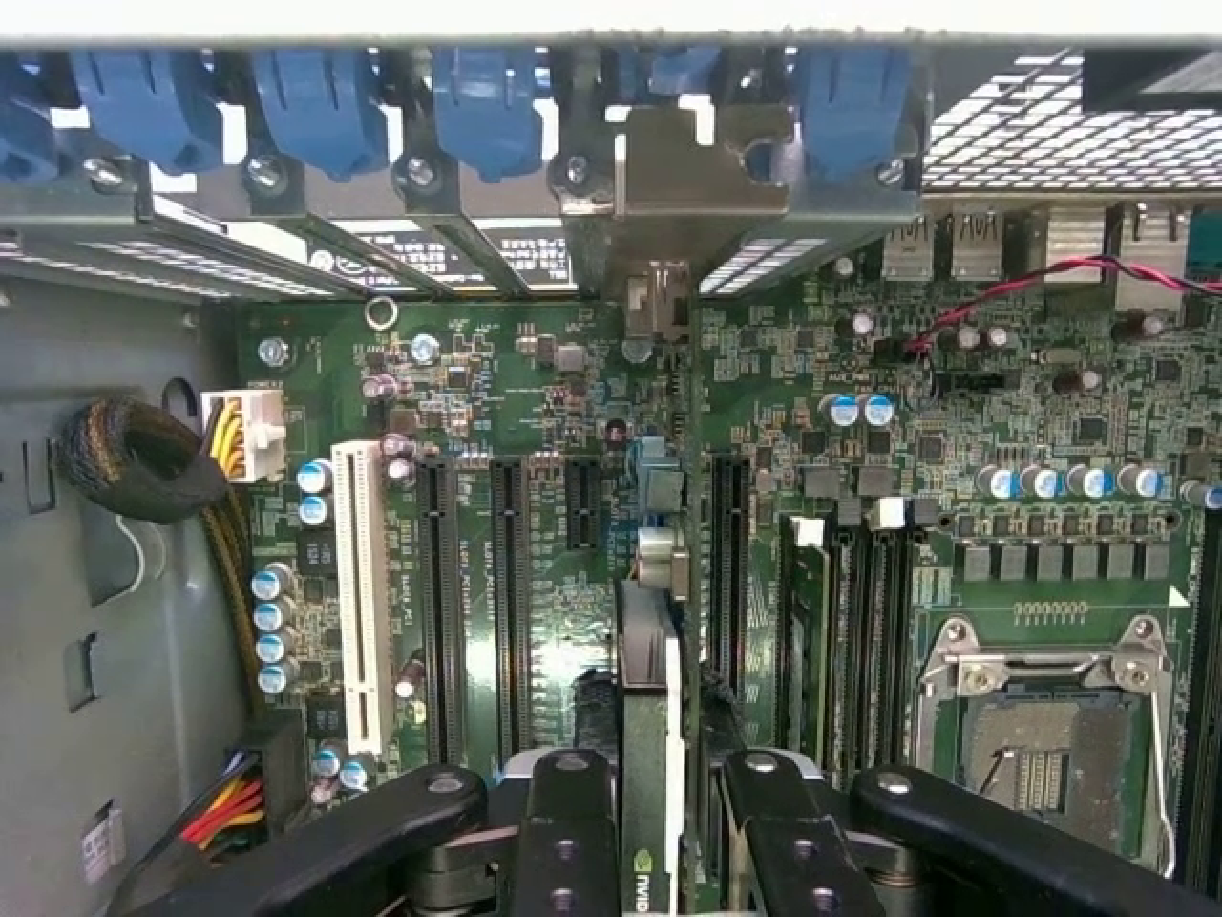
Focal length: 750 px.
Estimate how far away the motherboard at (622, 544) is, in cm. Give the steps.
True size ≈ 27.4 cm
Edge pixels: (253, 524), (1200, 577)
Apparent size = √((1200 − 253)² + (577 − 524)²) = 948 px
Depth = focal length × true size ÷ apparent size = 750 × 27.4 ÷ 948 = 21.7 cm
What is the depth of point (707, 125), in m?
0.10
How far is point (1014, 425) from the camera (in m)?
0.21
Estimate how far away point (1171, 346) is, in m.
0.21
